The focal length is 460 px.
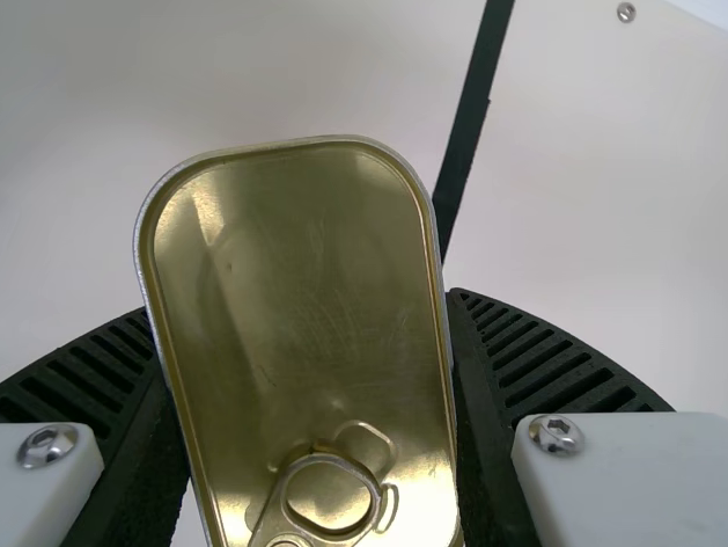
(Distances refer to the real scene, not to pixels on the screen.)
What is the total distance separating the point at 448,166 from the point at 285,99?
0.11 m

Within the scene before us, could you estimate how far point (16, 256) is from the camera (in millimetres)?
235

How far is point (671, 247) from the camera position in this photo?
1.036 ft

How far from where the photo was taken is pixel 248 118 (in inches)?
10.18

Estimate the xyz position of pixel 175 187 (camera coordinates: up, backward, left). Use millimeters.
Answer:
(16, -81, 34)

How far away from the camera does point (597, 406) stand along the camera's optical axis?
7.3 cm

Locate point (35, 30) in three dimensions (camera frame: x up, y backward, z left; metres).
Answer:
(0.128, -0.237, 0.174)

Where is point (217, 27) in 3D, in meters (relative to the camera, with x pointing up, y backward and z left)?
(0.140, -0.255, 0.084)

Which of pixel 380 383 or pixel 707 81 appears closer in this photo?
pixel 380 383

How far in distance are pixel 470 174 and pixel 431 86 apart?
0.196ft

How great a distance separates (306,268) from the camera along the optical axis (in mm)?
86

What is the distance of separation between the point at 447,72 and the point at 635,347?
0.732 ft

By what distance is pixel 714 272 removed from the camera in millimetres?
324

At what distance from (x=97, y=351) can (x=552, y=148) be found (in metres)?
0.29

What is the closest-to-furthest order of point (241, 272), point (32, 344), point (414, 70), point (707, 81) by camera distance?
point (241, 272)
point (32, 344)
point (414, 70)
point (707, 81)

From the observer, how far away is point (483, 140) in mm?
287

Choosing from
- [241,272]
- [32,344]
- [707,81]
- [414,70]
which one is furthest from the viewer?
[707,81]

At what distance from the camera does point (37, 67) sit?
237 mm

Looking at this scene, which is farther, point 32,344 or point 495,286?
point 495,286

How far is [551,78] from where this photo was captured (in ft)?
0.97

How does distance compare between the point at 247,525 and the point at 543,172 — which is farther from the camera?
the point at 543,172

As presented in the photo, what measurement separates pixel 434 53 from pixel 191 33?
144 mm

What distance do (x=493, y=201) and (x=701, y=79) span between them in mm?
187
